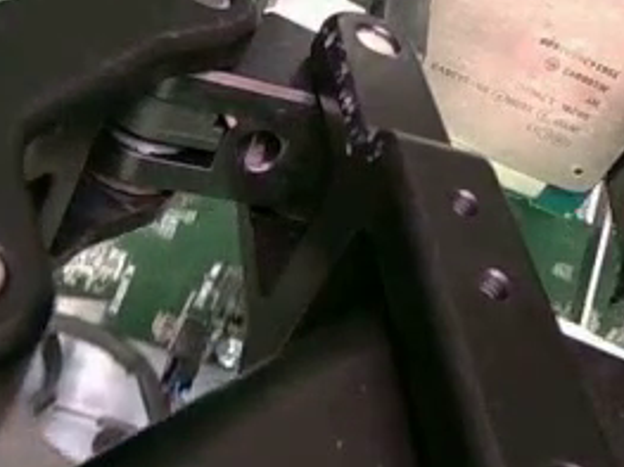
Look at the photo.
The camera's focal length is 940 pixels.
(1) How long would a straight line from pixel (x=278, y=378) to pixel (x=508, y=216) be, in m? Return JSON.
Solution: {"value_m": 0.027}
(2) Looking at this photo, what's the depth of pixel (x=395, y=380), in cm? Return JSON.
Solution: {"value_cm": 7.6}
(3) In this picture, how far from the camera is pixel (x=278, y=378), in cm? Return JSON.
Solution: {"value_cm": 7.3}
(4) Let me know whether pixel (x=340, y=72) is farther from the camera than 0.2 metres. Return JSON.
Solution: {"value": false}
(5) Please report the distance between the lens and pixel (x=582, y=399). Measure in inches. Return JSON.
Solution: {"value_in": 2.8}
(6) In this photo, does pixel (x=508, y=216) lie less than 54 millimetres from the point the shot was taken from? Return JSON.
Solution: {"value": false}
